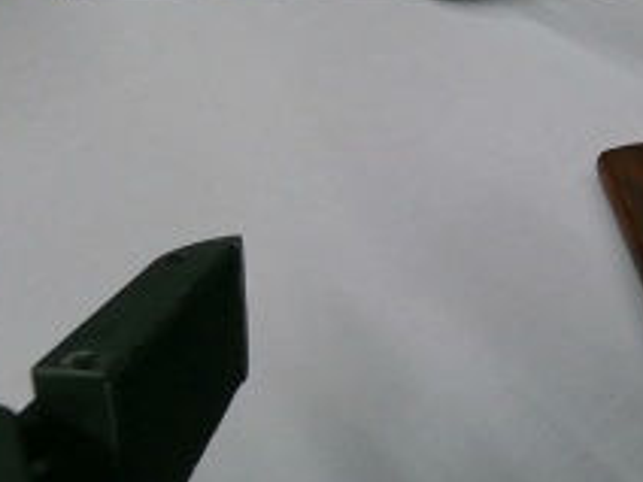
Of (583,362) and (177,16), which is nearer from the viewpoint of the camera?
(583,362)

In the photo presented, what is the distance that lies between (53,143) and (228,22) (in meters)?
0.074

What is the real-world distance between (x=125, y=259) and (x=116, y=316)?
0.108 metres

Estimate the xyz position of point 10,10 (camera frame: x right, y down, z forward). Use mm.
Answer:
(-122, -92, 282)

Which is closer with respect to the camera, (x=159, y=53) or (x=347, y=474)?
(x=347, y=474)

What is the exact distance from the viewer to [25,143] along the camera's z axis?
8.75 inches

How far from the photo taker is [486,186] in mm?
169

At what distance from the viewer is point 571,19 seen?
206 mm

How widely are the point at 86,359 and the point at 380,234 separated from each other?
106mm

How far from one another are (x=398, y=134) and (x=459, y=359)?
74mm

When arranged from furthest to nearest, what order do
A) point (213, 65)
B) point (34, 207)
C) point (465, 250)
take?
point (213, 65), point (34, 207), point (465, 250)

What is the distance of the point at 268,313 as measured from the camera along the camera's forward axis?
0.524ft

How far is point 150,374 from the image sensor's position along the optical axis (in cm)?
7.1

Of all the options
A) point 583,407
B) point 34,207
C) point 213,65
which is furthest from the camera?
point 213,65

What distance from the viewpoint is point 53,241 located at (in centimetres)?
19.1

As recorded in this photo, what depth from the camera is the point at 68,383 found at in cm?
6.6

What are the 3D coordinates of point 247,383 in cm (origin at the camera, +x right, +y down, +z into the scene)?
(-1.5, 3.1, 14.9)

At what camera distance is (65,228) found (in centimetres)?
19.3

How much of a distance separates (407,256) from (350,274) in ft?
0.048

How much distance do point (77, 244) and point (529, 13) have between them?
0.157 meters

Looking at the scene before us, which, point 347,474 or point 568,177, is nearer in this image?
point 347,474

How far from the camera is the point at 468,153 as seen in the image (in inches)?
7.00

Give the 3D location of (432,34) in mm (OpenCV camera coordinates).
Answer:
(37, -69, 216)
